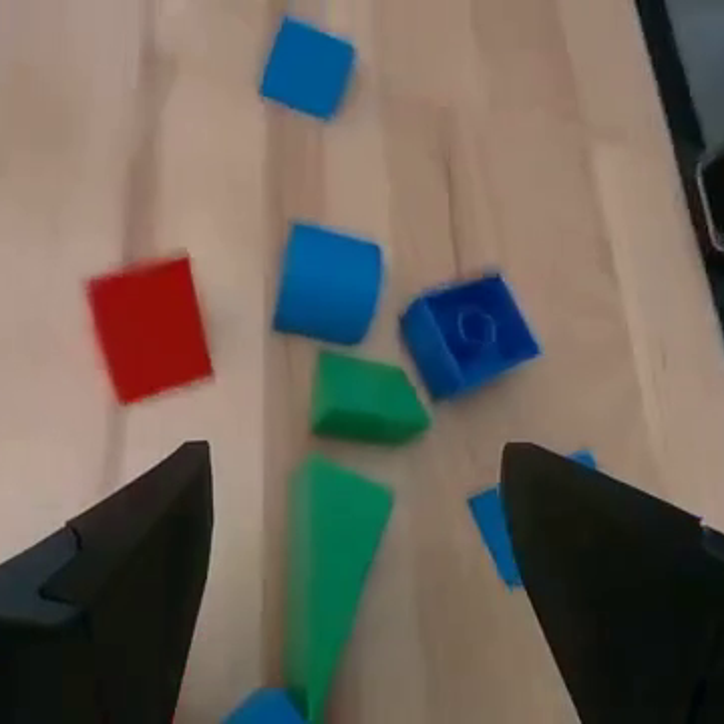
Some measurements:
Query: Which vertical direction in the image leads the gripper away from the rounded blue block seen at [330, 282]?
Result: Down.
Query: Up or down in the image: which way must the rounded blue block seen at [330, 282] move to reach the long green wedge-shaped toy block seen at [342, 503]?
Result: Down.
